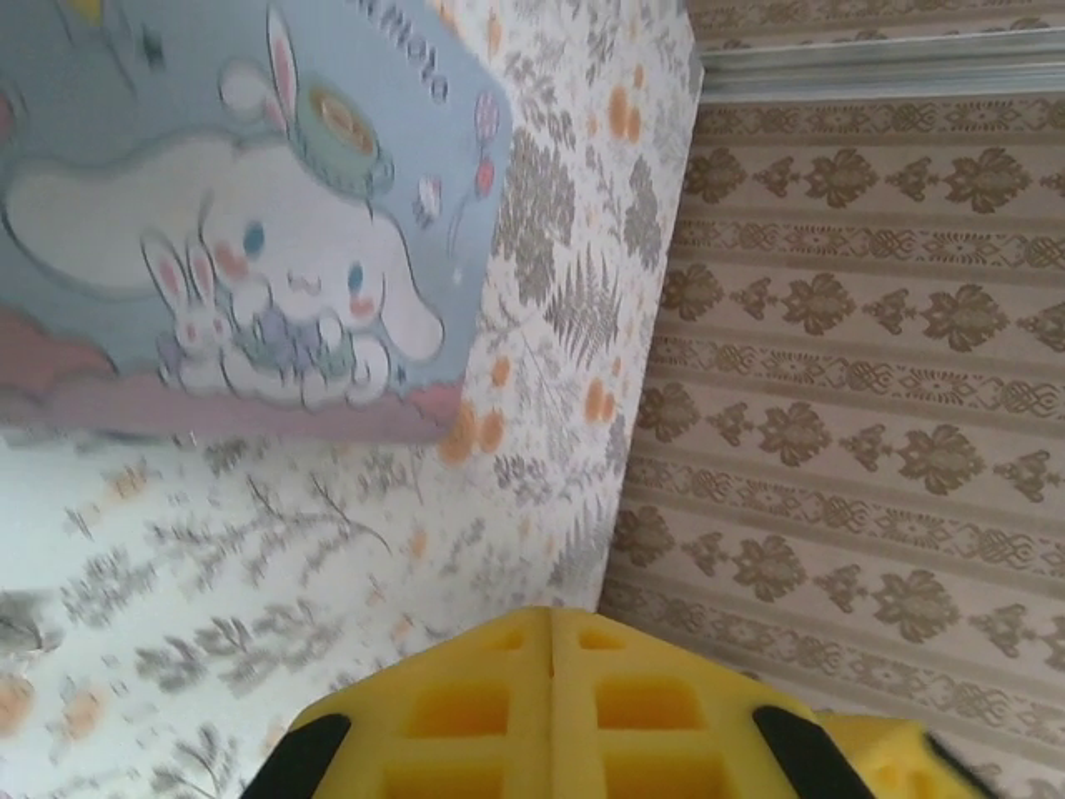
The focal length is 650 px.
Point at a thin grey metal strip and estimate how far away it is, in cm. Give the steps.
Position in the image: (1010, 62)
Opposite edges: (882, 42), (885, 96)
Span in the image = √((885 − 882)² + (96 − 42)²) = 54 px
Actual span ≈ 5.3 cm
Depth = focal length × actual span ÷ span in the image = 650 × 5.3 ÷ 54 = 63.8 cm
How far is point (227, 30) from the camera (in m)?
0.132
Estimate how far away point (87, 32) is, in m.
0.110
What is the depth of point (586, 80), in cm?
45.9
